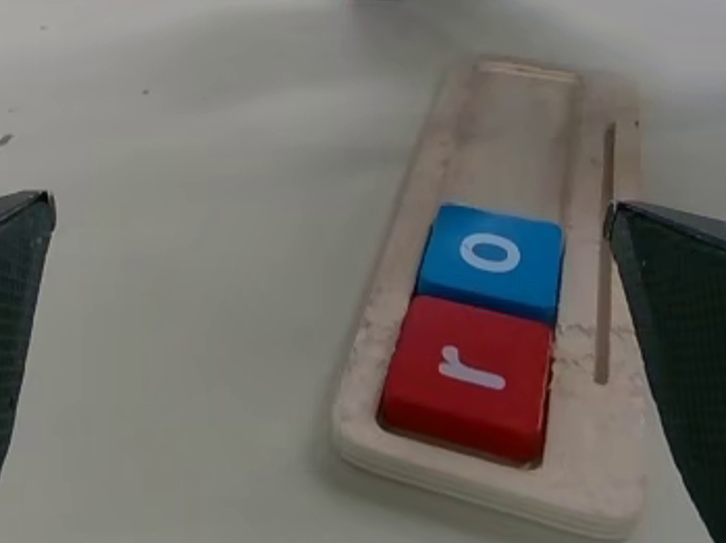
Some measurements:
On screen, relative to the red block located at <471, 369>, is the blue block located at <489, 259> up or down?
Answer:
up
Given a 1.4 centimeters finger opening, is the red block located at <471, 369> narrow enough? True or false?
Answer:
False.
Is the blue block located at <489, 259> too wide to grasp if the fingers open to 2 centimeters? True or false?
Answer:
True.
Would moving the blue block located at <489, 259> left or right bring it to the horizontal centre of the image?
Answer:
left
